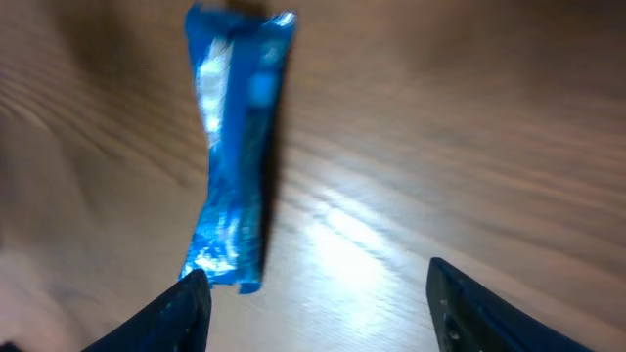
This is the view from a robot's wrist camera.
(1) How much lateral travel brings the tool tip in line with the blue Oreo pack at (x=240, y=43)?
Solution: Looks like 4.0 cm to the left.
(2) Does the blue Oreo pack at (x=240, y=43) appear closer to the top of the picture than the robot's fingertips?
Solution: Yes.
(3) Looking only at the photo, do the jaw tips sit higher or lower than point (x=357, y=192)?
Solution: In the photo, the jaw tips appear lower than point (x=357, y=192).
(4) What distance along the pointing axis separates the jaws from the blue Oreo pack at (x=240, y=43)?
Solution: Around 11.9 cm to go.
